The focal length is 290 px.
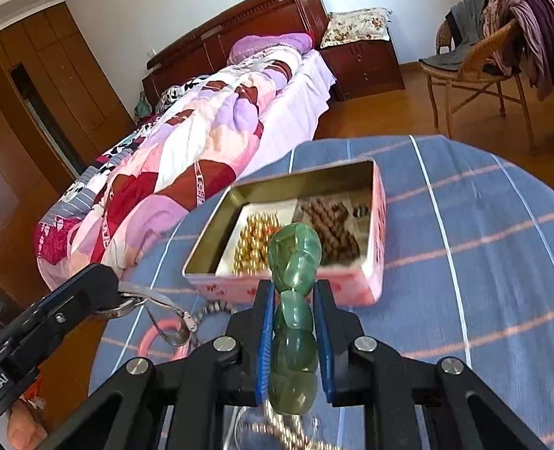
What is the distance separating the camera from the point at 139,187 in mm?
903

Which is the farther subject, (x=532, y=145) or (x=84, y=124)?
(x=84, y=124)

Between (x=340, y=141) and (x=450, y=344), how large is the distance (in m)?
0.324

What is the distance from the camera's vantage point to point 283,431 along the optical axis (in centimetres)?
16.8

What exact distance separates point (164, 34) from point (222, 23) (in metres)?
0.768

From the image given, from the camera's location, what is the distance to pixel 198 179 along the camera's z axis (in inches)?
29.09

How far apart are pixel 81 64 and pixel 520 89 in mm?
4060

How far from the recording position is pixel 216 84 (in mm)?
1621

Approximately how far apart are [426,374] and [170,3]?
3.125 meters

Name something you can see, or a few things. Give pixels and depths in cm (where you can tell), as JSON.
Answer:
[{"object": "blue checked table", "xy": [498, 266], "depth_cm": 18.0}, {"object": "silver metal watch band", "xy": [161, 304]}, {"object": "pink tin", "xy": [375, 229], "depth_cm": 22.8}, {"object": "pink bangle", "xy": [154, 333]}, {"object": "grey bead bracelet", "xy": [210, 307]}, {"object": "green jade bracelet", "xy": [294, 312]}]

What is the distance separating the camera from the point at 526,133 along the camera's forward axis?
3.117 ft

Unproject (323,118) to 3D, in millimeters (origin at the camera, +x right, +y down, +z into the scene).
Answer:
(325, -761, 1934)

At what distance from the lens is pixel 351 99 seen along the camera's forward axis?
6.473 feet

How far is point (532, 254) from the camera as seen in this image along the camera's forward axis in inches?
6.47

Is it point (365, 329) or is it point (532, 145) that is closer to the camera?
point (365, 329)

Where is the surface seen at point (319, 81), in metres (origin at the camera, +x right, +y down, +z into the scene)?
(0.259, -0.903, 1.634)

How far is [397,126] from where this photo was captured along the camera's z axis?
1.481m

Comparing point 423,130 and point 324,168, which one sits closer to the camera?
point 324,168
